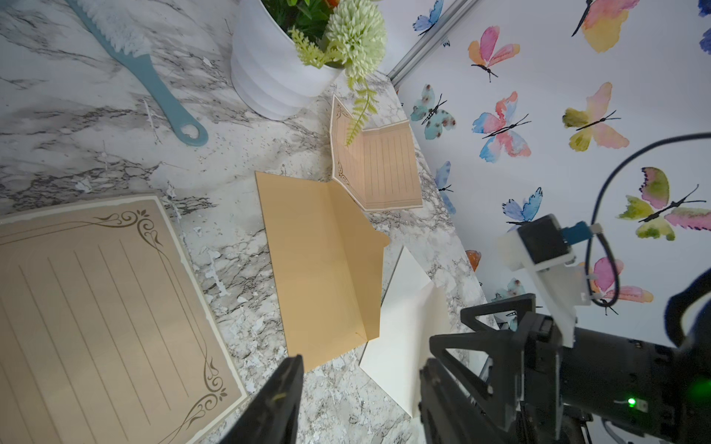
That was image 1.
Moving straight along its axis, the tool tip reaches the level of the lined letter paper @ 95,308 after 7.0 cm.
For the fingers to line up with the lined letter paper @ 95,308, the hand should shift 18.6 cm left.
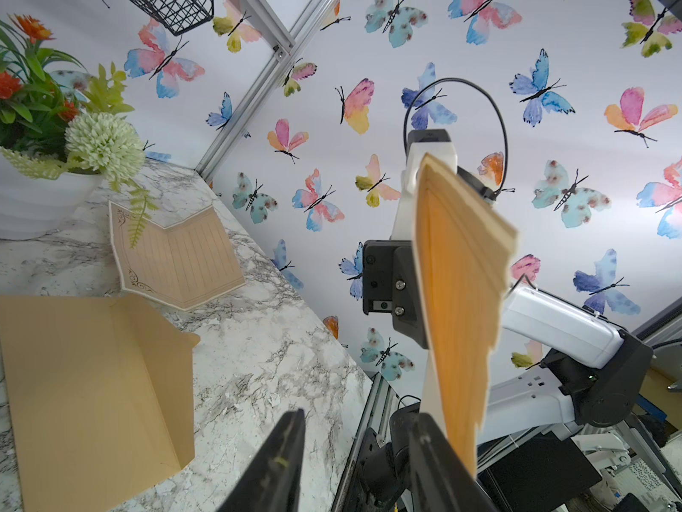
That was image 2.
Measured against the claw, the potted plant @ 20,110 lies left.
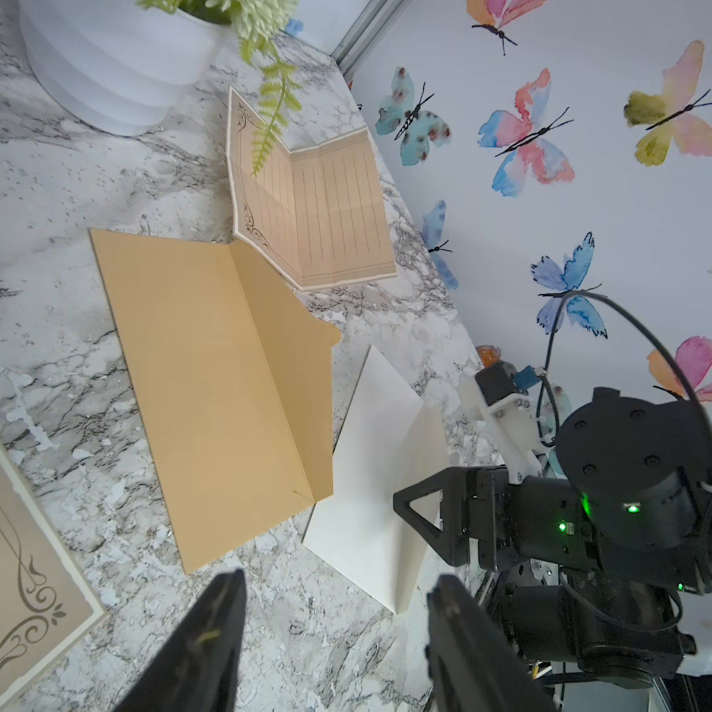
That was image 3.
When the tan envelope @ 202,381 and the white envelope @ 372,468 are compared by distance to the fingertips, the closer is the tan envelope.
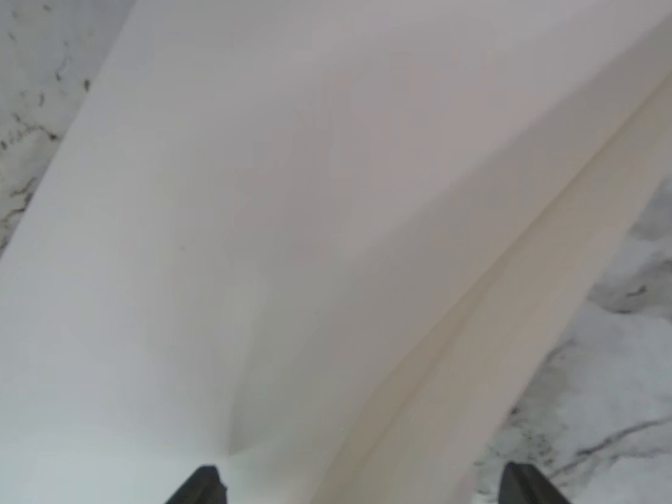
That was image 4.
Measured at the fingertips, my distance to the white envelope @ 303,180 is 6.9 cm.
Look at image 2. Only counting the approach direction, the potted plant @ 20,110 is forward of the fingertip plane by 23.2 cm.
